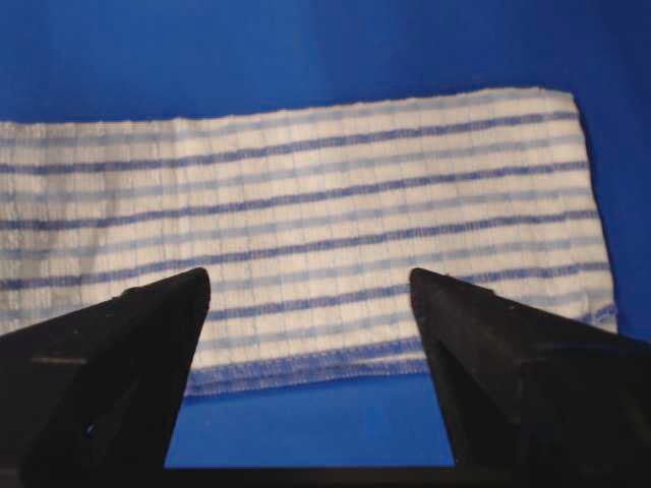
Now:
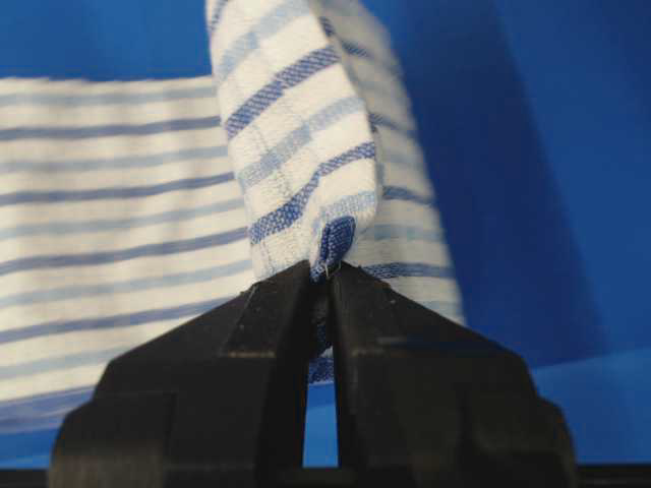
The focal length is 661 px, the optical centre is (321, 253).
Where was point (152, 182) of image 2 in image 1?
[155, 201]
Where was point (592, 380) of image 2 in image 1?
hidden
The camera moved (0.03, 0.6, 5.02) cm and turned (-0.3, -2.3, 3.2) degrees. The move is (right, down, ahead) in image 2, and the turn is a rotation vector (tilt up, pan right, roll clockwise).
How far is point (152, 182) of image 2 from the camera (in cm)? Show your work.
Same point in image 1: (155, 201)
Lens distortion: small
With the camera's turn undone = (155, 201) rotated by (0.3, 2.3, -3.2) degrees = (180, 207)
Parallax in x = 180 - 152 = 28 px
Pixels from centre = 180 - 321 = -141 px
Depth = (focal length * move right - pixels from centre * move ahead) / parallax = (661 * 0.03 - (-141) * 5.02) / 28 = (19.83 - (-707.82)) / 28 = 727.65 / 28 = 26.0 cm
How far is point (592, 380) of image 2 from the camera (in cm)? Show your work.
Same point in image 1: hidden, so can't triangulate
Depth by eye: about 25.1 cm
